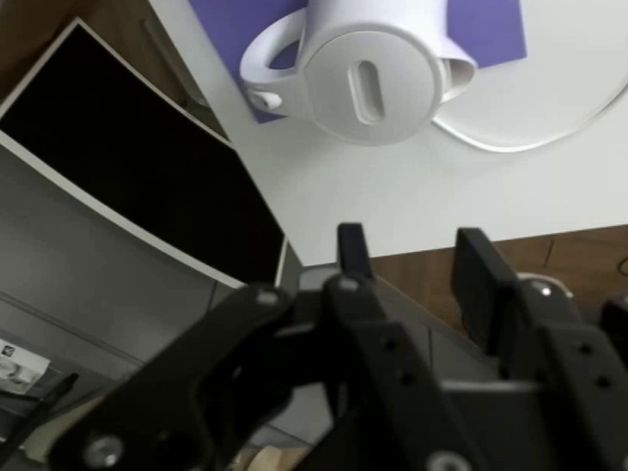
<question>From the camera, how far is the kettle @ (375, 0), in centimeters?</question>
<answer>It's roughly 41.7 cm from the lens.</answer>
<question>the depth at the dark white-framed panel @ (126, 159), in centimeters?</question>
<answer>126.3 cm or so.</answer>
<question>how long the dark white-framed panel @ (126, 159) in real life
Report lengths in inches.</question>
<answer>28.9 in.</answer>
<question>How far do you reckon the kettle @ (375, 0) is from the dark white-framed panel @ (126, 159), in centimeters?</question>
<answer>Close to 96.7 cm.</answer>
